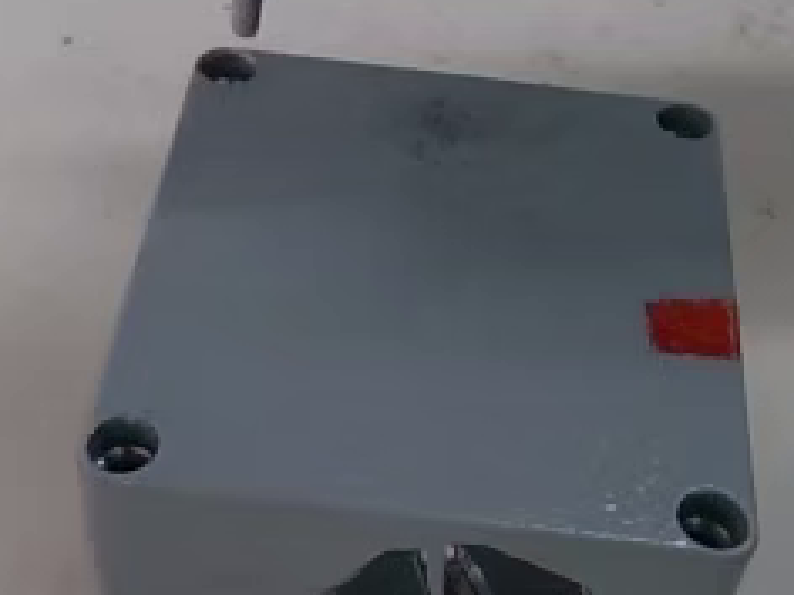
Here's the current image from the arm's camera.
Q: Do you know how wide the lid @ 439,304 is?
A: roughly 6.9 cm
